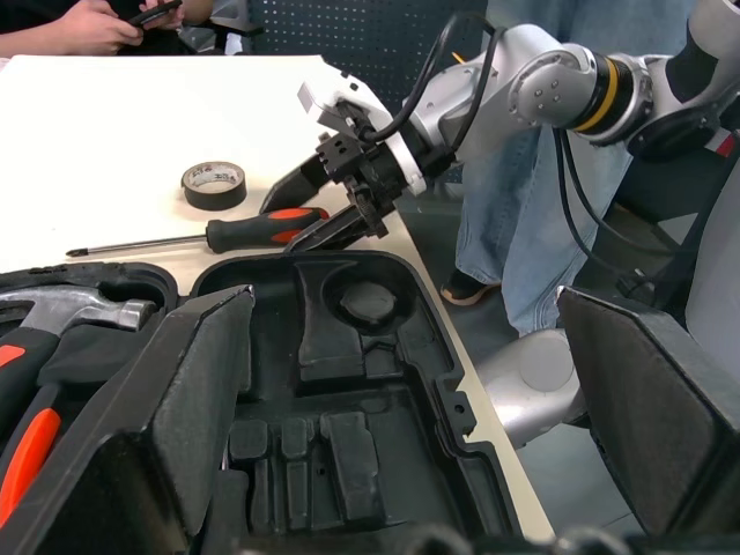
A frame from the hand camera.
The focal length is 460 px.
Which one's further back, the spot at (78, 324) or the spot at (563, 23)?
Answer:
spot at (563, 23)
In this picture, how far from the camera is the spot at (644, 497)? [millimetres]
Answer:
72
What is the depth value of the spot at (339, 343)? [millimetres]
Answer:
254
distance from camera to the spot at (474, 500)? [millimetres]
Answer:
200
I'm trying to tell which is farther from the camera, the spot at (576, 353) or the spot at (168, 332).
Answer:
spot at (576, 353)
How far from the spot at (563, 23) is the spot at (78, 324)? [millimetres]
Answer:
819
